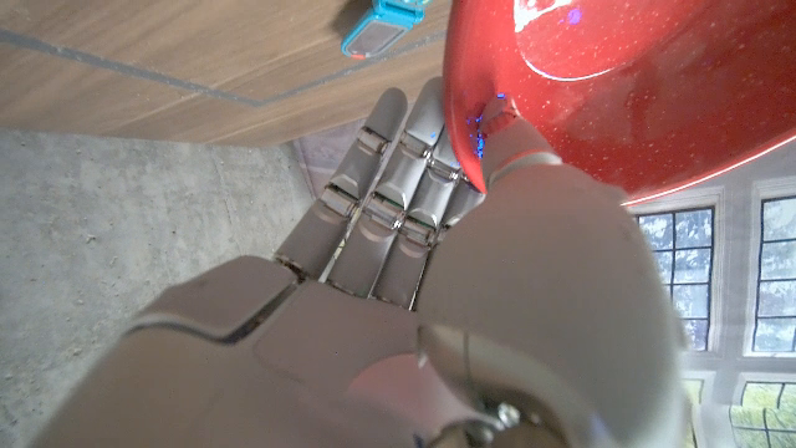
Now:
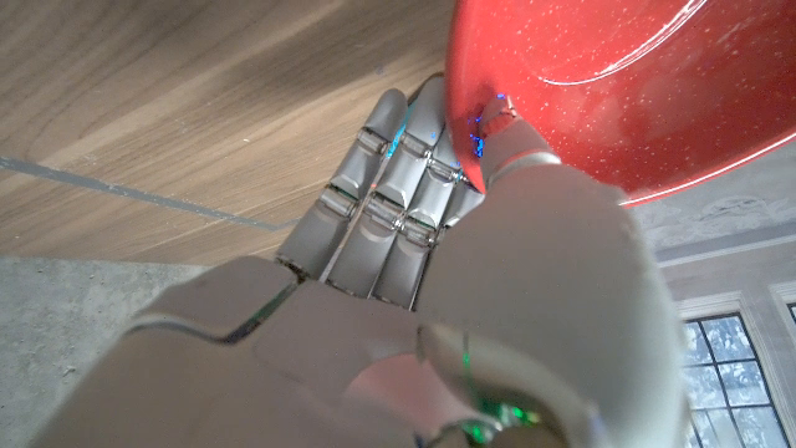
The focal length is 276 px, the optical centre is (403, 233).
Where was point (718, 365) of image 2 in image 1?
[676, 251]
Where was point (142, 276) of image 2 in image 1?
[131, 153]
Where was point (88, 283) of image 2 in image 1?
[78, 158]
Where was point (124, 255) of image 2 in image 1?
[105, 130]
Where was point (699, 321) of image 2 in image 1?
[674, 213]
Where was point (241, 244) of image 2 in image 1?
[226, 121]
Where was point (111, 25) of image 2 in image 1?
out of view
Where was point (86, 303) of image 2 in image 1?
[83, 178]
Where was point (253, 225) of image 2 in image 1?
[233, 101]
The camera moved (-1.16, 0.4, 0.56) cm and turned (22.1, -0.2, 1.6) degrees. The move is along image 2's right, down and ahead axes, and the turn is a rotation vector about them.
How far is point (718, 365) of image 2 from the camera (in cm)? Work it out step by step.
Match in image 1: (676, 251)
Lens distortion: small, but non-square pixels can throw off triangulation
Depth by eye: about 46.1 cm
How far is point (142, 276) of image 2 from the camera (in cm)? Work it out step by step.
Match in image 1: (131, 153)
Lens distortion: small
Without the rotation = (131, 153) rotated by (-22.1, 0.2, -1.6) degrees = (140, 269)
Shift in y = 269 - 276 = -7 px, too small to triangulate
Depth by eye: about 45.7 cm
